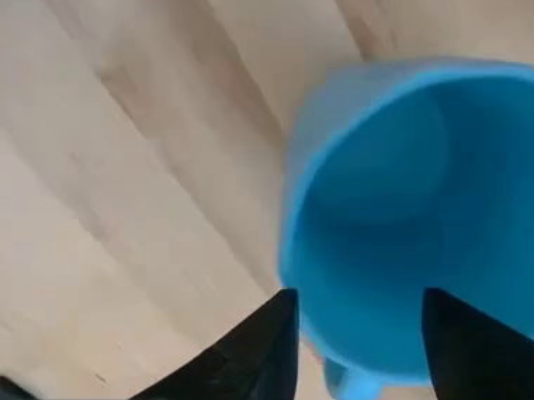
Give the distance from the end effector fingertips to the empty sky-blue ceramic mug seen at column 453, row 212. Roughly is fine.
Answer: 9 cm
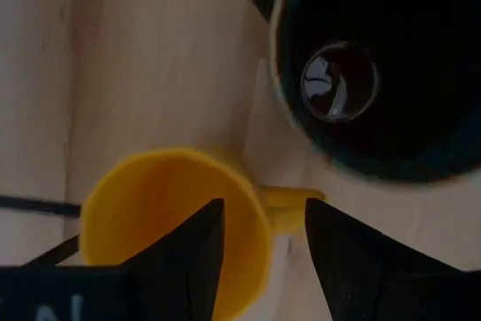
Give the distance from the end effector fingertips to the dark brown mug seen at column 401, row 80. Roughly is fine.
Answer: 13 cm
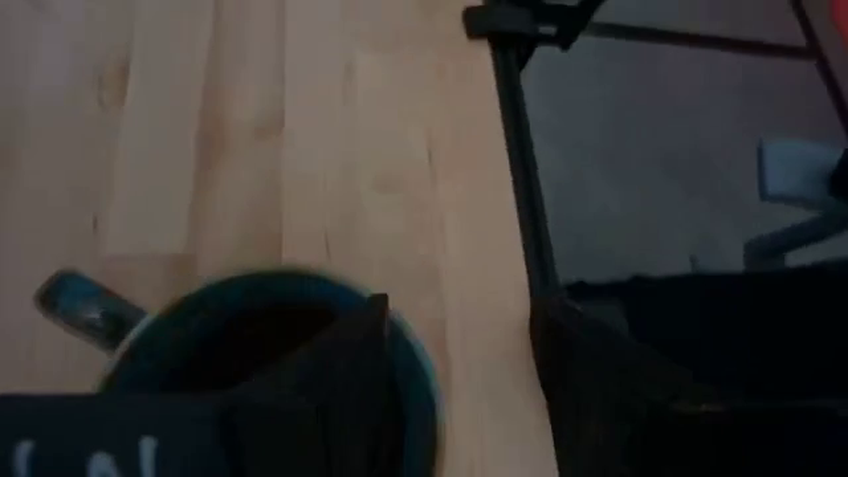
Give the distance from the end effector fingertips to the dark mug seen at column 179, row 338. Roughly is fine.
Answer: 9 cm
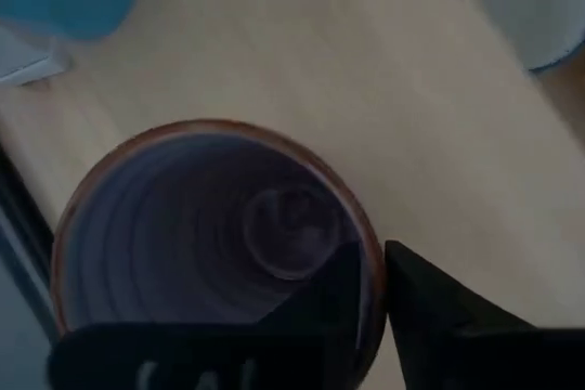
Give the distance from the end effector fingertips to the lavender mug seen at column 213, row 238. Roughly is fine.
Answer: 7 cm
